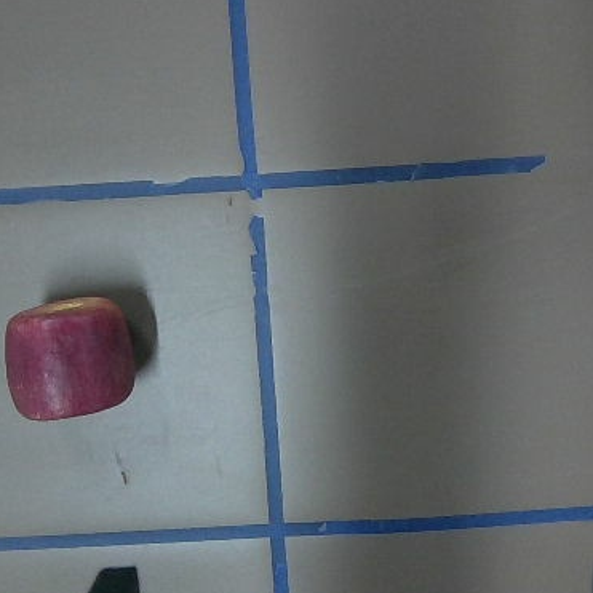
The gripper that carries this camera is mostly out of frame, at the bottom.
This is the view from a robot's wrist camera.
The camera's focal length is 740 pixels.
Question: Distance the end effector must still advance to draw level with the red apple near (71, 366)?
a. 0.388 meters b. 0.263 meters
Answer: b. 0.263 meters

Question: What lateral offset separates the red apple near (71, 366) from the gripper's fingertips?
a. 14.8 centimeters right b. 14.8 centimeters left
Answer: b. 14.8 centimeters left

